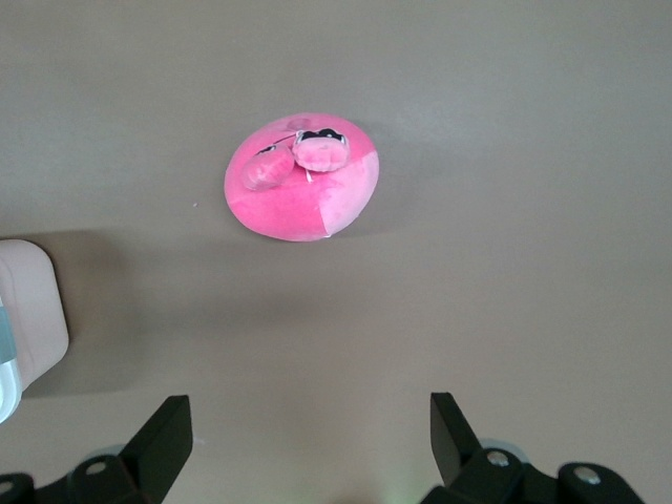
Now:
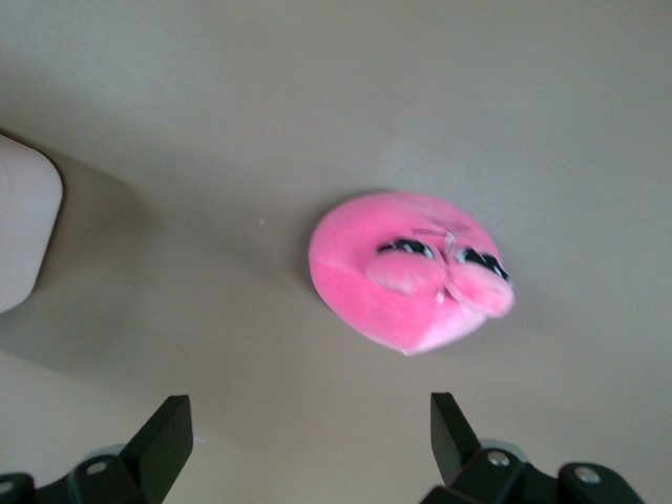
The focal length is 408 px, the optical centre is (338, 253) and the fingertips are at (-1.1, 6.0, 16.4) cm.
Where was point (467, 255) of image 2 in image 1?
[303, 136]
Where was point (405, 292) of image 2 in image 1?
[271, 183]
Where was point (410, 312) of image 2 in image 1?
[298, 200]
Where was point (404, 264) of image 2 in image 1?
[254, 163]
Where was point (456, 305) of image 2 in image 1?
[323, 176]
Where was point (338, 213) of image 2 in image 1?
[228, 163]
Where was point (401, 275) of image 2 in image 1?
[254, 171]
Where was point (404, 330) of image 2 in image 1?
[307, 216]
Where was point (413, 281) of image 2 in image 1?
[263, 170]
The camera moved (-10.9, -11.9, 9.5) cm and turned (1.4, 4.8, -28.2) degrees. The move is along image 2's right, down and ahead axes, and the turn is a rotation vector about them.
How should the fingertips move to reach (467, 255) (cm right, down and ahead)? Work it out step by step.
In image 1: (303, 136)
Lens distortion: small
Without the rotation = (303, 136) rotated by (-1.4, -4.8, 28.2) degrees = (327, 135)
Shift in x = 327 − 467 = -140 px
Pixels from centre = 327 − 338 = -11 px
Depth = (focal length × move right − pixels from centre × move ahead) ÷ shift = (408 × (-10.9) − (-11) × 9.5) ÷ (-140) = (-4447.2 − (-104.5)) ÷ (-140) = -4342.7 ÷ (-140) = 31.0 cm
Right of the camera = (x − centre x) × depth ÷ focal length = (467 − 338) × 31.0 ÷ 408 = 9.8 cm
Down from the camera = (y − centre y) × depth ÷ focal length = (255 − 253) × 31.0 ÷ 408 = 0.2 cm
Offset = (right, down, depth) − fingertips = (9.8, 0.2, 31.0) − (-1.1, 6.0, 16.4) = (10.9, -5.8, 14.6) cm
Is that point where the fingertips would close? no
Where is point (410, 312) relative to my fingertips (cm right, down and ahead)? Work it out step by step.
In image 1: (298, 200)
Lens distortion: small
Without the rotation = (298, 200) rotated by (-1.4, -4.8, 28.2) degrees = (292, 188)
Shift in y = 188 − 312 = -124 px
Pixels from centre = 188 − 253 = -65 px
Depth = (focal length × move down − pixels from centre × move ahead) ÷ shift = (408 × (-11.9) − (-65) × 9.5) ÷ (-124) = (-4855.2 − (-617.5)) ÷ (-124) = -4237.7 ÷ (-124) = 34.2 cm
Right of the camera = (x − centre x) × depth ÷ focal length = (410 − 338) × 34.2 ÷ 408 = 6.0 cm
Down from the camera = (y − centre y) × depth ÷ focal length = (312 − 253) × 34.2 ÷ 408 = 4.9 cm
Offset = (right, down, depth) − fingertips = (6.0, 4.9, 34.2) − (-1.1, 6.0, 16.4) = (7.1, -1.1, 17.8) cm
Is that point where the fingertips would close? no
